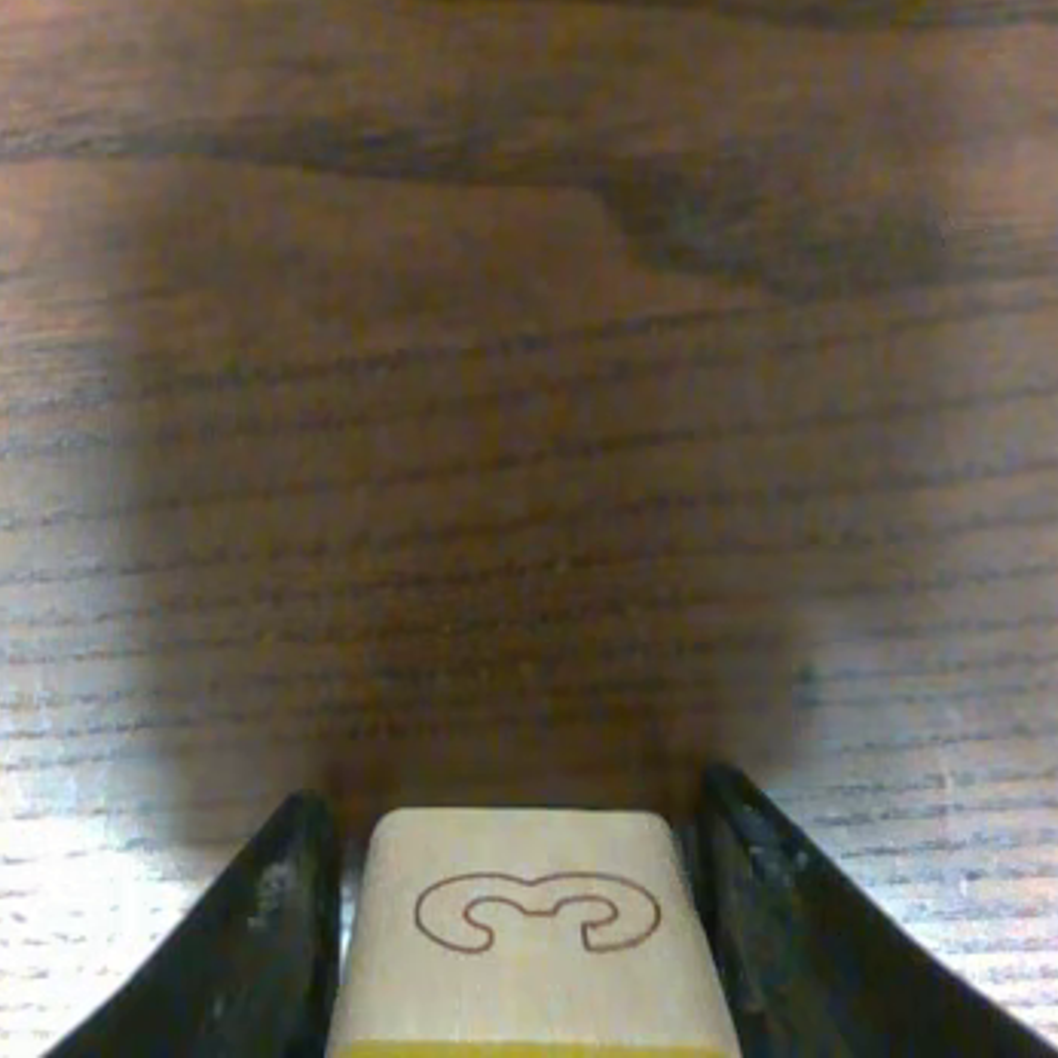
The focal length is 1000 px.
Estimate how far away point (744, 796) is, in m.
0.087
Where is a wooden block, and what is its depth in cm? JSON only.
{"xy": [530, 949], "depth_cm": 7.5}
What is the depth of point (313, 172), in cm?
8.5
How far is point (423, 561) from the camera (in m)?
0.092
